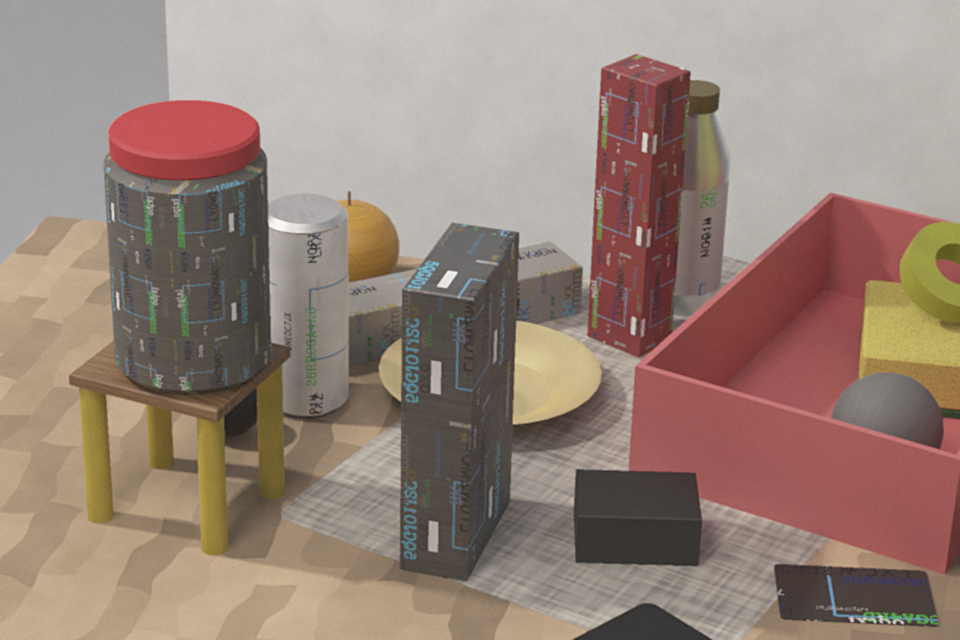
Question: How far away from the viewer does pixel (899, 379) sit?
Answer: That's 1.3 m.

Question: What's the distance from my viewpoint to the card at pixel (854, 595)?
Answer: I'd say 1.2 m.

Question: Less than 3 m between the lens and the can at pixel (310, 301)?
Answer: yep

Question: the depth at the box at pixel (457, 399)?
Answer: Approximately 1.2 m.

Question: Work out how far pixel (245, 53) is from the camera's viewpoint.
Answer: Looks like 1.9 m.

